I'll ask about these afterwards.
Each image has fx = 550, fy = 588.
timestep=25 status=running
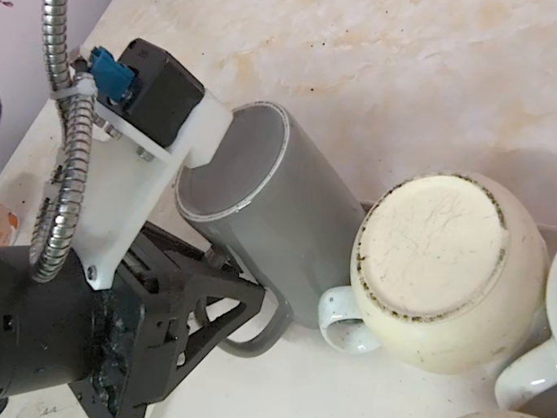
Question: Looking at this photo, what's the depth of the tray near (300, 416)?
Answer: 0.330m

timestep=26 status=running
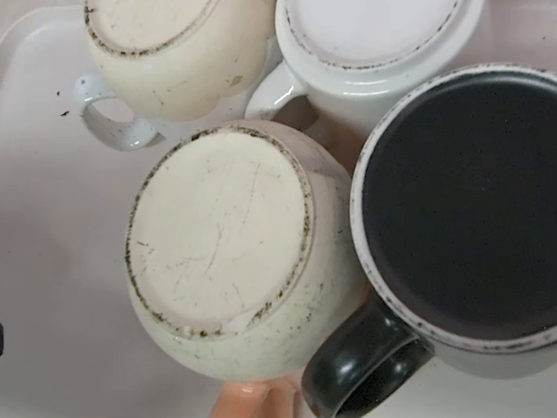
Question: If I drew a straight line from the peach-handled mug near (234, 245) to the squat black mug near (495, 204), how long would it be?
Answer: 0.081m

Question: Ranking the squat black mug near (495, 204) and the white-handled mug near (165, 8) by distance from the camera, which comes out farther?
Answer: The white-handled mug

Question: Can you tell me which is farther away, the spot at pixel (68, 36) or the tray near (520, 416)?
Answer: The spot at pixel (68, 36)

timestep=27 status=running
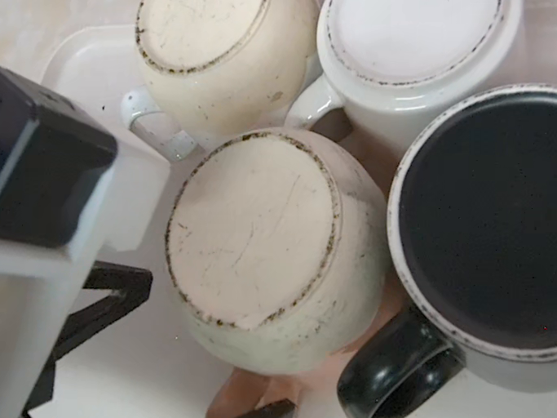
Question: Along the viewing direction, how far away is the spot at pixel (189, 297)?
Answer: 0.194m

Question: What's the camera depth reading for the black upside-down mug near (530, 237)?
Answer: 0.151m

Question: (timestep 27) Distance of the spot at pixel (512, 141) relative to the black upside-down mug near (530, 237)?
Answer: 0.029m

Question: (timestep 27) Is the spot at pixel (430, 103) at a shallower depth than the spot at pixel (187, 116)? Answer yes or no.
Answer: Yes

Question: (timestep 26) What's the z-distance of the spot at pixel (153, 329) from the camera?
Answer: 0.182m

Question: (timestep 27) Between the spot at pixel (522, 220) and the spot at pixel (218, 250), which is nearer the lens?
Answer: The spot at pixel (522, 220)

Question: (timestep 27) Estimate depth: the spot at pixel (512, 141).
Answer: 0.162m

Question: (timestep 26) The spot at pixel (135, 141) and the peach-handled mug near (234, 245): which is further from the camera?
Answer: The spot at pixel (135, 141)

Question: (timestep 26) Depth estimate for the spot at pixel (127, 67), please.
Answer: 0.221m

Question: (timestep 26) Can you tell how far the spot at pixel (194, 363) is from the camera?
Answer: 0.177m

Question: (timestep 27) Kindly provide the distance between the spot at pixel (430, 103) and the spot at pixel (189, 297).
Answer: 0.109m

